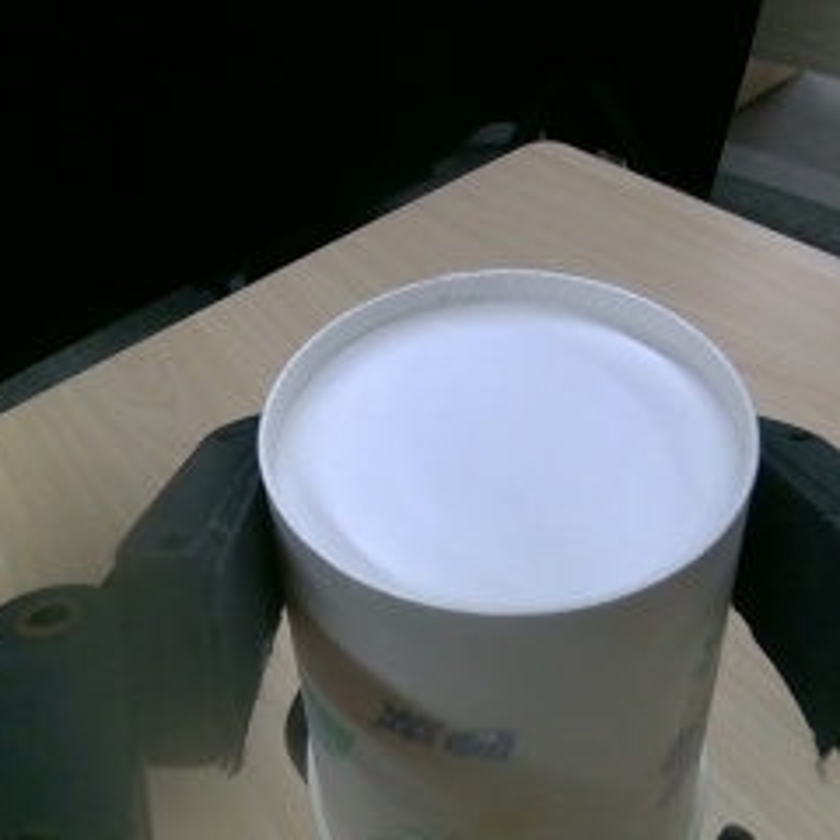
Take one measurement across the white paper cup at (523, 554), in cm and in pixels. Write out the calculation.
True size ≈ 4.6 cm
Endpoints: (281, 554), (736, 554)
Size in the image = 736 - 281 = 455 px
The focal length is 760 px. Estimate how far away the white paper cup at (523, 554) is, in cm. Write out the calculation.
Depth = focal length × true size / size in the image = 760 × 4.6 / 455 = 7.7 cm
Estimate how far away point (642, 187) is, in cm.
52.3
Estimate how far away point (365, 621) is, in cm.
7.3
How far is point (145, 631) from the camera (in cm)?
6.9
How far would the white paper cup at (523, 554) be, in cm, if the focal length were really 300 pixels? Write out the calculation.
Depth = focal length × true size / size in the image = 300 × 4.6 / 455 = 3.0 cm
